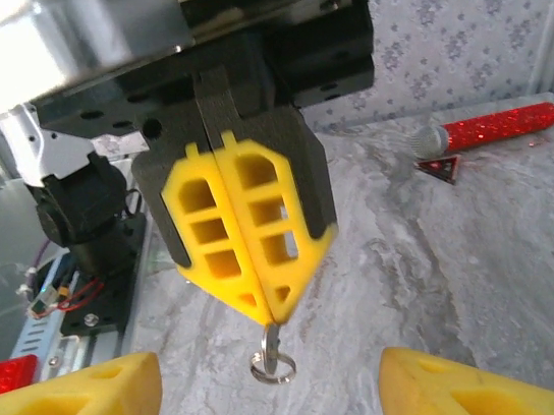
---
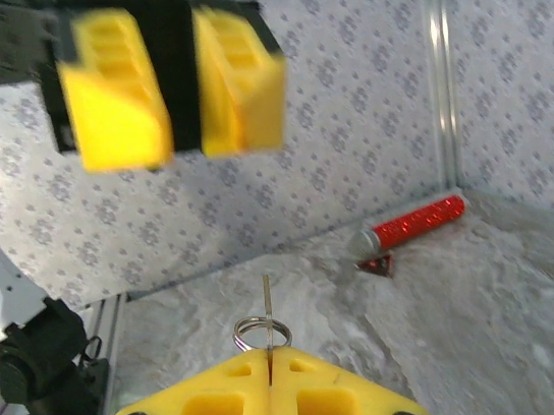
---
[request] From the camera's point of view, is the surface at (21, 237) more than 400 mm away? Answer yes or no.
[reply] Yes.
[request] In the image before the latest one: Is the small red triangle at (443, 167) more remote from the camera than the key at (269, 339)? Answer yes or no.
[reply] Yes.
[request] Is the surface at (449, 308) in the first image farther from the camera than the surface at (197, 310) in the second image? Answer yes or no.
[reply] No.
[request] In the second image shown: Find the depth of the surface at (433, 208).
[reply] 691 mm.
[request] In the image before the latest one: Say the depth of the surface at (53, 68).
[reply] 52 mm.
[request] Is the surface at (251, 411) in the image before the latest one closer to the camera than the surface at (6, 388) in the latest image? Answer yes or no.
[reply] Yes.
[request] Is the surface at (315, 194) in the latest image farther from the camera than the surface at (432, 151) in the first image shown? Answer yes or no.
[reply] Yes.
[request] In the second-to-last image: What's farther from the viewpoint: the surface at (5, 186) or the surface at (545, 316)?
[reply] The surface at (5, 186).
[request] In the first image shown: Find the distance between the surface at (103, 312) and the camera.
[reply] 415 mm.
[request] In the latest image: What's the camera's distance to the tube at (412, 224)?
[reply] 667 mm.
